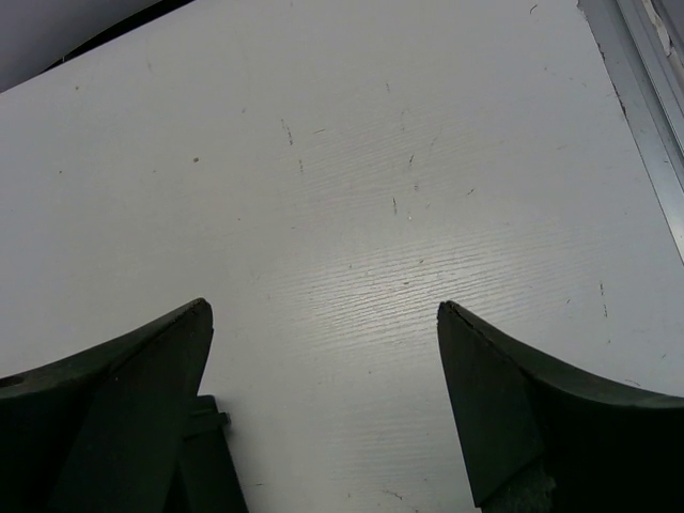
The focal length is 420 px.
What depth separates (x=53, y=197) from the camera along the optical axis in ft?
1.685

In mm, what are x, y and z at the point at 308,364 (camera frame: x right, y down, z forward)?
(-29, 87, 359)

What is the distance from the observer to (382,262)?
356 mm

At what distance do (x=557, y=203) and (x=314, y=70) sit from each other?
10.44 inches

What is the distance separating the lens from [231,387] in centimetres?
37.9

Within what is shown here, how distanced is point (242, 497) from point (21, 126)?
566 millimetres

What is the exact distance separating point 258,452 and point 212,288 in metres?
0.157

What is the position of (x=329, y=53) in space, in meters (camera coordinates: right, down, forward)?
(-0.013, -0.211, 0.421)

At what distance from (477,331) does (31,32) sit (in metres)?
0.726

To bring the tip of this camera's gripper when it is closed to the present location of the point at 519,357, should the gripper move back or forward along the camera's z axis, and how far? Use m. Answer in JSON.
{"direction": "back", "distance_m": 0.056}

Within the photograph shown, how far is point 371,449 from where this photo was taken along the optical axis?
1.072 ft

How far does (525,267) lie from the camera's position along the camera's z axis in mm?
318

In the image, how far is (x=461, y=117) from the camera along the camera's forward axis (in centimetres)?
36.0

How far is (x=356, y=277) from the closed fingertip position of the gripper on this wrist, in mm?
213

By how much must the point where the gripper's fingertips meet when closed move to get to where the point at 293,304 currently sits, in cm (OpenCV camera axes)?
(-3.8, 2.0, 22.6)

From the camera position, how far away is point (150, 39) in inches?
20.34

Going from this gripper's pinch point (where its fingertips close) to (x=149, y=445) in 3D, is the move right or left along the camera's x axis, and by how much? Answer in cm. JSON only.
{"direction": "left", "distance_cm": 4.0}

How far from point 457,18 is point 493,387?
1.274 feet

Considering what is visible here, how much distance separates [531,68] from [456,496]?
344 mm

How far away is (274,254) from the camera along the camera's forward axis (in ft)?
1.290

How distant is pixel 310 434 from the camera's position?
0.345 metres

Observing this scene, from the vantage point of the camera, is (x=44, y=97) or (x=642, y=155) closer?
(x=642, y=155)

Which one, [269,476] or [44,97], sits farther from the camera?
[44,97]

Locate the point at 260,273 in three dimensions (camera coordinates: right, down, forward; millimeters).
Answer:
(-77, 9, 394)

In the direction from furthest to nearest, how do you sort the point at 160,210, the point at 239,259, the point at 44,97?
the point at 44,97, the point at 160,210, the point at 239,259

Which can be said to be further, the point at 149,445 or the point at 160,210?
the point at 160,210

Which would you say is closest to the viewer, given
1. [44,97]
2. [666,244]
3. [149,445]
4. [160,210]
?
[149,445]
